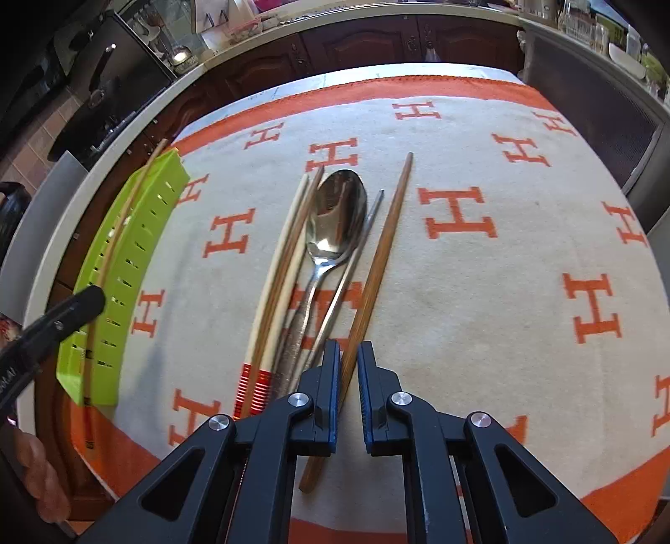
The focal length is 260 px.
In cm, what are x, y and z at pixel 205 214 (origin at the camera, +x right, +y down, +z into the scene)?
(-13.8, -7.2, 21.7)

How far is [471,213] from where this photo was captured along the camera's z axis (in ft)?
0.498

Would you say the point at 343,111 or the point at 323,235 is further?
the point at 343,111

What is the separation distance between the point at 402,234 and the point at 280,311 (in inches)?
3.43

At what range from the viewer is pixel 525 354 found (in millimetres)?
109

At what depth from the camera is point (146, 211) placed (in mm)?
202

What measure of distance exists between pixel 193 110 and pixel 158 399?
851 millimetres

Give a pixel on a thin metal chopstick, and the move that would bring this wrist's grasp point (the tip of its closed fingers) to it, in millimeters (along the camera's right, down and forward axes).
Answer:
(351,265), offset (2, -49, 21)

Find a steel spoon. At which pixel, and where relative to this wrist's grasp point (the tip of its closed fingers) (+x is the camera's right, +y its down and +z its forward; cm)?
[337, 214], offset (-0.7, -8.1, 2.1)

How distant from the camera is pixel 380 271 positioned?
0.147 metres

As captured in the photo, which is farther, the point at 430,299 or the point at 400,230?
the point at 400,230

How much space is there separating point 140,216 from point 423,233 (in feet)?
0.875

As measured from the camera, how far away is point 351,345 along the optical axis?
0.433 feet

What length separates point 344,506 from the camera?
0.097 meters

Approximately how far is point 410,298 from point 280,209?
123 millimetres

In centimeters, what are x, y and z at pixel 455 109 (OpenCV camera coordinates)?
(11.7, -19.3, 20.9)

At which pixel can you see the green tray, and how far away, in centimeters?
(126, 268), 18.2 centimeters

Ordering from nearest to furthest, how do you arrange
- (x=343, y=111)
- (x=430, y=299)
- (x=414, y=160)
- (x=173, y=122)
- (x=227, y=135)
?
(x=430, y=299)
(x=414, y=160)
(x=343, y=111)
(x=227, y=135)
(x=173, y=122)

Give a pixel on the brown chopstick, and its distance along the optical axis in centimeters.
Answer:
(369,285), 14.5 centimeters

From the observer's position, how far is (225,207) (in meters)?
0.212

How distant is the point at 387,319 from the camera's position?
0.136 meters
